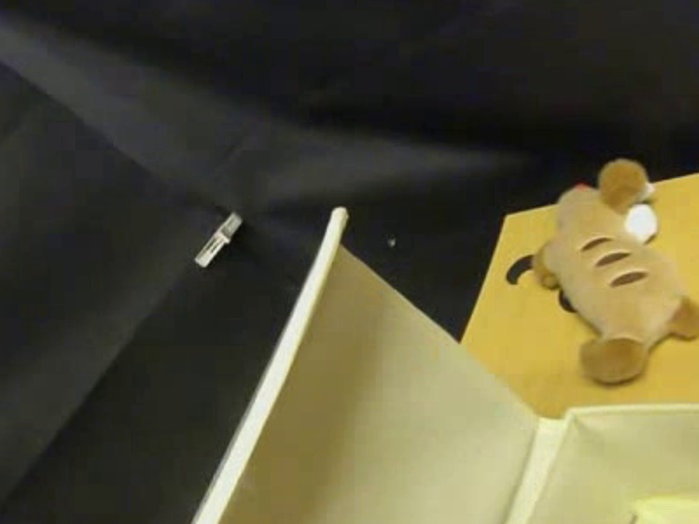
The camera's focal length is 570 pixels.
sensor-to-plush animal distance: 50.6 centimeters
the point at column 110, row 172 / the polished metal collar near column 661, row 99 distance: no polished metal collar in view
